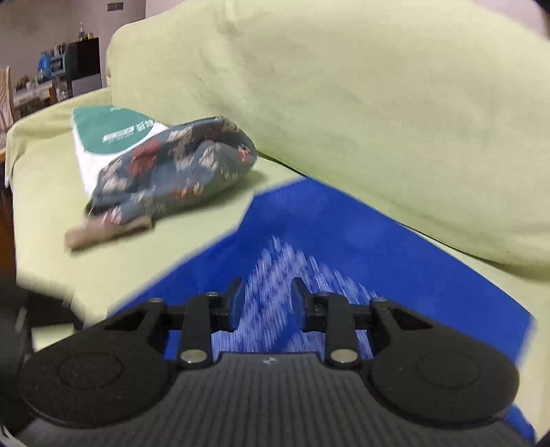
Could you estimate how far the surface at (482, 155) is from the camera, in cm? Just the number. 26.3
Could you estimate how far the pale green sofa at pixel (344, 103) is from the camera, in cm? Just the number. 35.5
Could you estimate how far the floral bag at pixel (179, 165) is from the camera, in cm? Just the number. 35.3
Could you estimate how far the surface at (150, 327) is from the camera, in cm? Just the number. 6.6
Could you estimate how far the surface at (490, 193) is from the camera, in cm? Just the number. 27.4
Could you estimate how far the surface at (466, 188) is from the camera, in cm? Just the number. 29.7
